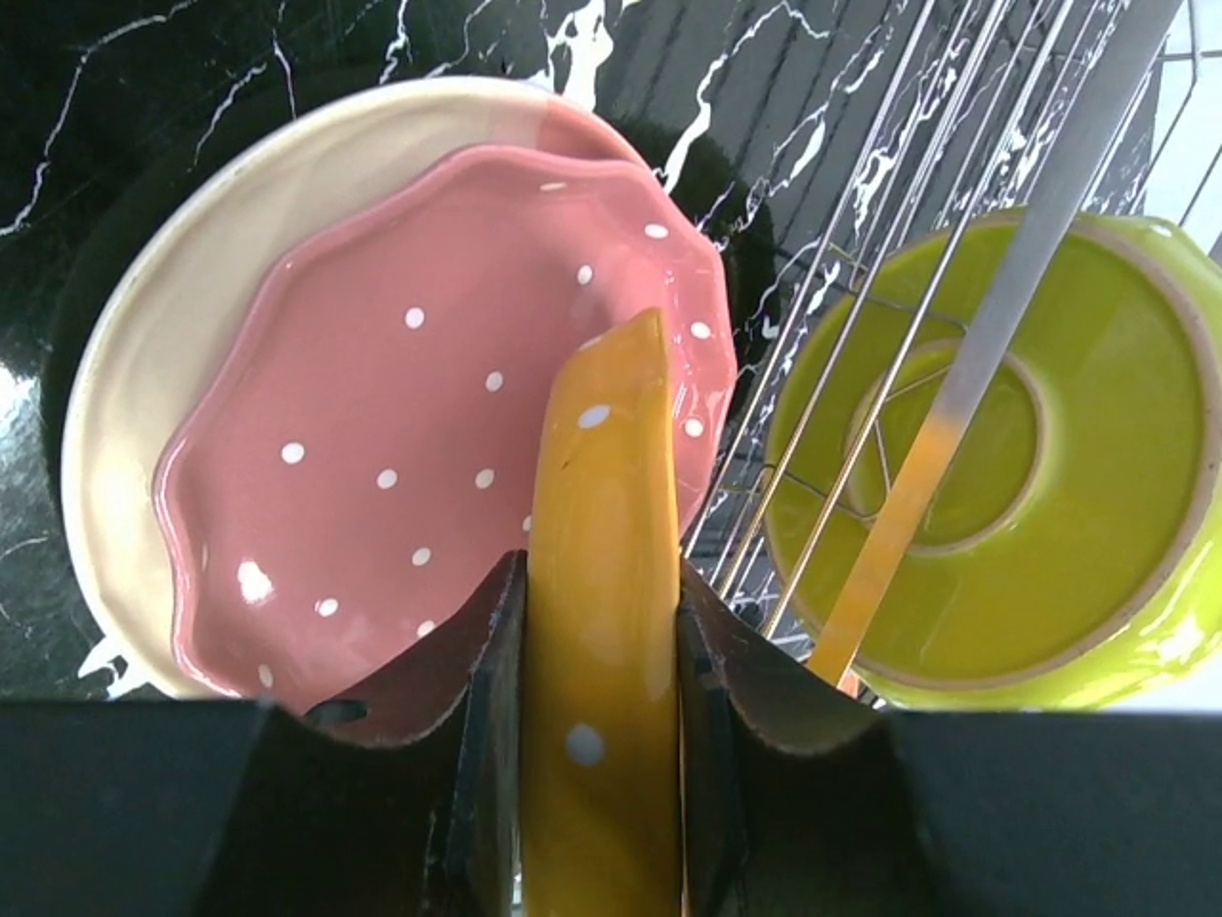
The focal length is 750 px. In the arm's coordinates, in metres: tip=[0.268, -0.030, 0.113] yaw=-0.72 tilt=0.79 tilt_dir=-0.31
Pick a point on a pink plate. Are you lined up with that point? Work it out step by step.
Pink plate: pixel (346, 482)
Going straight down, the gripper lands at: (394, 410)
Offset right in the picture ≈ -0.017 m
Offset up in the picture ≈ -0.016 m
Picture right, in the arm's axes = (cos(yaw), sin(yaw)) = (cos(-0.72), sin(-0.72)) = (0.752, -0.659)
Picture up, in the arm's axes = (-sin(yaw), cos(yaw)) = (0.659, 0.752)
Move = offset right × picture right + offset up × picture up = -0.017 × (0.752, -0.659) + (-0.016) × (0.659, 0.752) = (-0.023, -0.001) m
Target = tip + move = (0.268, -0.030) + (-0.023, -0.001) = (0.245, -0.031) m
Distance to move = √((-0.023)² + (-0.001)²) = 0.023 m
Lined up (within 0.02 m)? 0.023 ≥ 0.02, so no
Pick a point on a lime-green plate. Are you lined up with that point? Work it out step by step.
Lime-green plate: pixel (1058, 583)
Going straight down, the gripper lands at: (394, 410)
Offset right in the picture ≈ 0.138 m
Offset up in the picture ≈ -0.053 m
Picture right, in the arm's axes = (cos(yaw), sin(yaw)) = (cos(-0.72), sin(-0.72)) = (0.752, -0.659)
Picture up, in the arm's axes = (-sin(yaw), cos(yaw)) = (0.659, 0.752)
Move = offset right × picture right + offset up × picture up = 0.138 × (0.752, -0.659) + (-0.053) × (0.659, 0.752) = (0.069, -0.131) m
Target = tip + move = (0.268, -0.030) + (0.069, -0.131) = (0.337, -0.161) m
Distance to move = √(0.069² + (-0.131)²) = 0.148 m
Lined up (within 0.02 m)? 0.148 ≥ 0.02, so no
